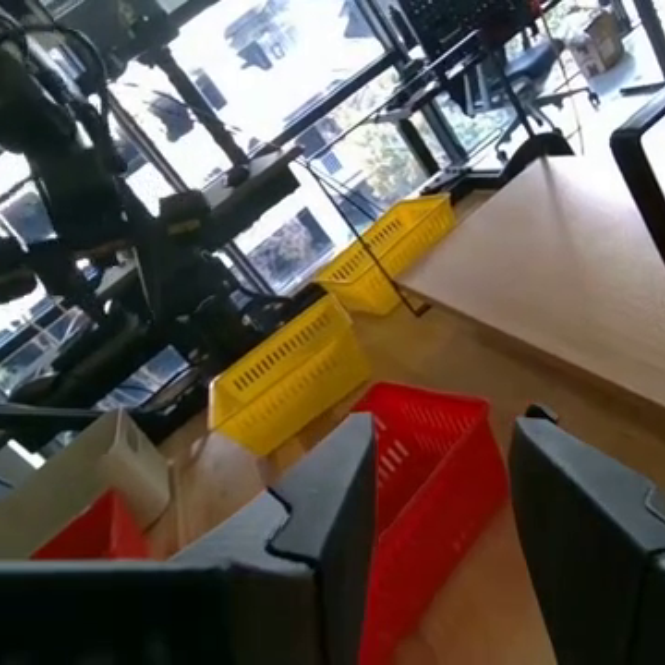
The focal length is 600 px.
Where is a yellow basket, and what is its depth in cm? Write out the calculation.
Pixel: (302, 370)
Edges: (221, 431), (352, 332)
Apparent span = sqrt((352 - 221)^2 + (431 - 332)^2) = 164 px
Actual span ≈ 14.2 cm
Depth = focal length * actual span / apparent span = 600 * 14.2 / 164 = 52.0 cm
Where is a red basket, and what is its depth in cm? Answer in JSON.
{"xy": [442, 490], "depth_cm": 30.0}
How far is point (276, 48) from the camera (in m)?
3.132
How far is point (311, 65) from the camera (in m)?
3.208
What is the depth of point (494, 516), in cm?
33.2
